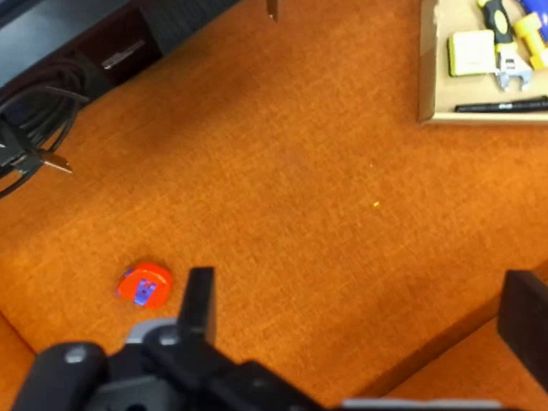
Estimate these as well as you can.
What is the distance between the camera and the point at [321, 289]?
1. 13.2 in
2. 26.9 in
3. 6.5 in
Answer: 2
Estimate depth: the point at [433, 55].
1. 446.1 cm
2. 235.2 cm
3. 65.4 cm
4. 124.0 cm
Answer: 3
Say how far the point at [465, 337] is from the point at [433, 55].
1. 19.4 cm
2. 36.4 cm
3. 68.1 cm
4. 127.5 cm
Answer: 2
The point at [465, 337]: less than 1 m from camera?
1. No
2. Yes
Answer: 2
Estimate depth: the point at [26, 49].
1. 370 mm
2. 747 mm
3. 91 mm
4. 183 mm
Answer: 1
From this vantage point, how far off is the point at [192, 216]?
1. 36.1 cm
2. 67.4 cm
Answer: 2
